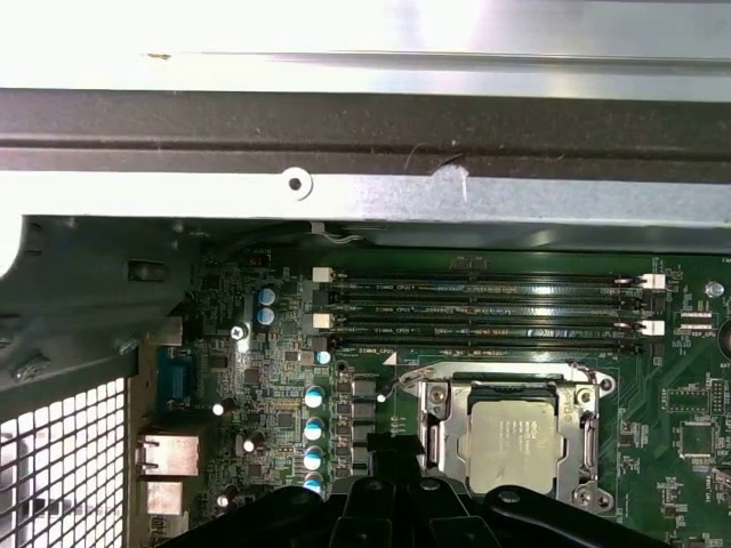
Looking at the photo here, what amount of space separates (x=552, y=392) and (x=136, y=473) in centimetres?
18.5

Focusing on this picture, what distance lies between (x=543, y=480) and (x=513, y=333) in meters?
0.068

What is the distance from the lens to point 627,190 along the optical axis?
0.220ft

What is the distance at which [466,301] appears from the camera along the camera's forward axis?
21.4 centimetres

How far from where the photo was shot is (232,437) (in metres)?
0.214

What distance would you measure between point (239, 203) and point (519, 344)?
0.581ft

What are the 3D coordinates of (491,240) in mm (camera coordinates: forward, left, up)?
(199, -56, 17)

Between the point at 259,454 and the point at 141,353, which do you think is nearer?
the point at 141,353

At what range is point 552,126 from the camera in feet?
0.215

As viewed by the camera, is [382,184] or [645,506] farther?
[645,506]

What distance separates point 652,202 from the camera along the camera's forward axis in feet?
0.220

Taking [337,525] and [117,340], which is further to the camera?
[117,340]

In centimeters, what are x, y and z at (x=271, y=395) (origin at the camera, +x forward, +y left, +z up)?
(21.5, 4.5, -5.5)

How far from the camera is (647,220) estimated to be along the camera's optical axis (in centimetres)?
6.7

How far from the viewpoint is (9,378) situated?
0.099 meters

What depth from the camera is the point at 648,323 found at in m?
0.198

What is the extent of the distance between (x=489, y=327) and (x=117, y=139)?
18.1 cm

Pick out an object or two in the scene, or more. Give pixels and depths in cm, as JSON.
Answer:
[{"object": "case wall", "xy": [366, 127], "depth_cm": 6.5}, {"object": "cpu", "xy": [514, 443], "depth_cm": 20.6}]
